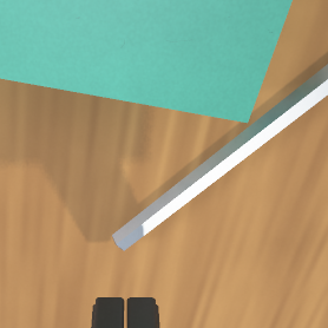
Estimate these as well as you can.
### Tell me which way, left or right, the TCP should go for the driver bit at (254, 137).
right

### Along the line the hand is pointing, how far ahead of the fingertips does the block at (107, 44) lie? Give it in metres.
0.010

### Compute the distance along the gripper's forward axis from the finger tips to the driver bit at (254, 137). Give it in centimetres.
2.1

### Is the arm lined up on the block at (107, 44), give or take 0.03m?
No

